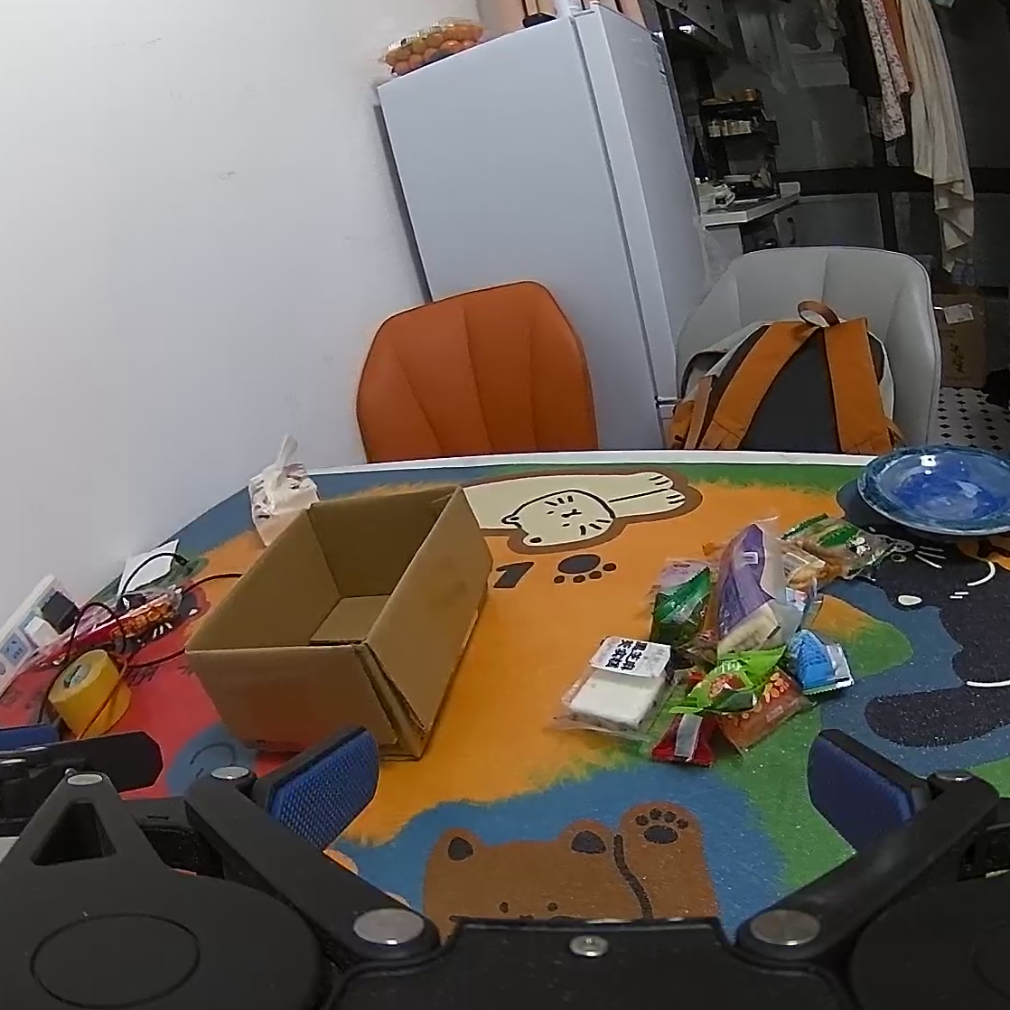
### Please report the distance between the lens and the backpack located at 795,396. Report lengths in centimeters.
89.2 cm.

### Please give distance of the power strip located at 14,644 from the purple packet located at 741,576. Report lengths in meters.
0.838 m.

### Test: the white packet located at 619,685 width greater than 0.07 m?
No.

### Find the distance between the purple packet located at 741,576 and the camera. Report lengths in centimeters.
40.9 cm.

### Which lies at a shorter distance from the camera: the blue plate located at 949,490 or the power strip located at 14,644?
The blue plate.

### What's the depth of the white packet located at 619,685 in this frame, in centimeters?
39.9 cm.

